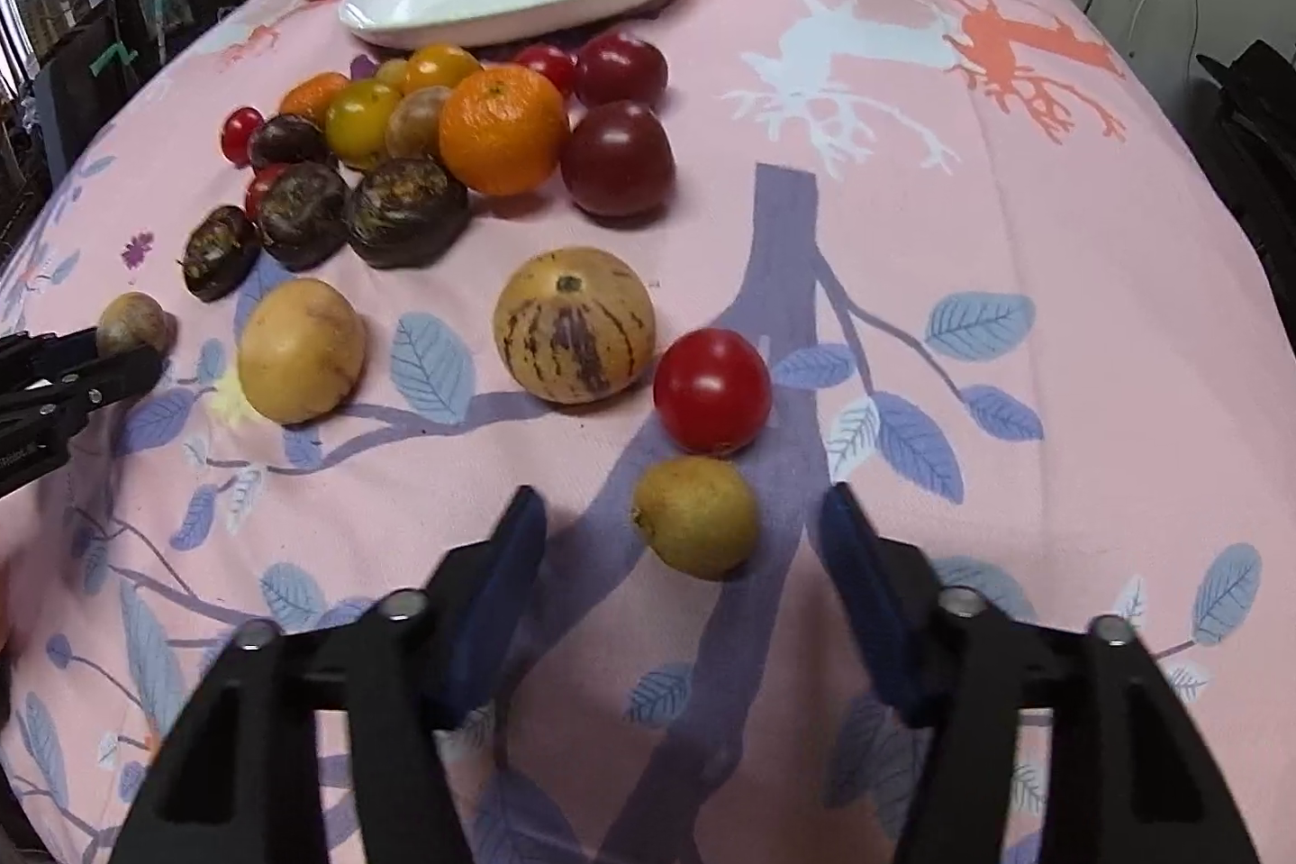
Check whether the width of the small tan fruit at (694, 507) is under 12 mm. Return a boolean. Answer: false
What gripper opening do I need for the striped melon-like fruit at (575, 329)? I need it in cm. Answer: 4.0 cm
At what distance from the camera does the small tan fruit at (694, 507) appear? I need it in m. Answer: 0.113 m
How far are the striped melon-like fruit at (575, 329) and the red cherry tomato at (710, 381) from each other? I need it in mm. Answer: 34 mm
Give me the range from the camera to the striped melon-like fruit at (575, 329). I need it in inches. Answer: 5.0 in
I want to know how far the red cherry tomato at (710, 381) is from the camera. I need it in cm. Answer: 12.9 cm
